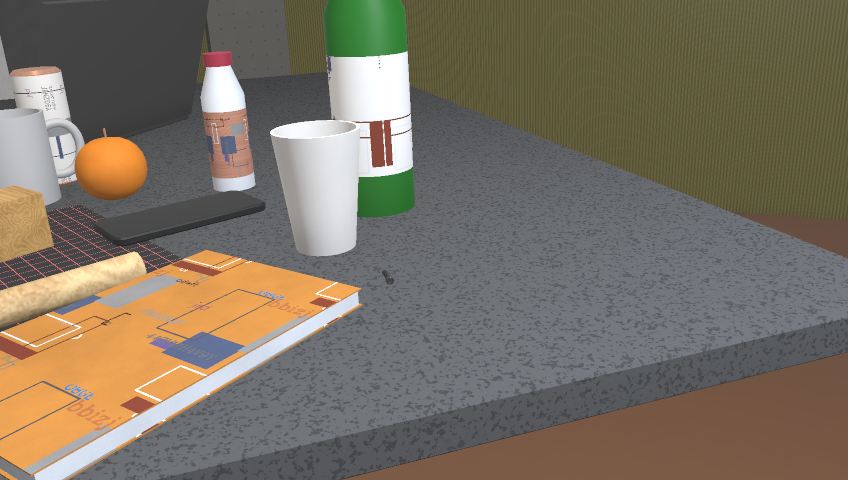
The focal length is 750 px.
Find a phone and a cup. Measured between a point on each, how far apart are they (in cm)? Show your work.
Phone: pixel (177, 217), depth ~ 71.2 cm
Cup: pixel (320, 183), depth ~ 59.3 cm
Difference in the image plane ~ 15.5 cm
Depth difference = 71.2 - 59.3 = 11.9 cm
Distance = sqrt(difference in the image plane**2 + depth difference**2) = sqrt(15.5**2 + 11.9**2) = 19.5 cm
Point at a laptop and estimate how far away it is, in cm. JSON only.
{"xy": [124, 61], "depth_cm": 105.9}
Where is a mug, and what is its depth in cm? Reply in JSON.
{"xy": [32, 152], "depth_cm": 78.2}
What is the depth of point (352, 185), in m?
0.612
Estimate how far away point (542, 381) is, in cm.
41.9
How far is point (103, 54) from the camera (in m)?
1.013
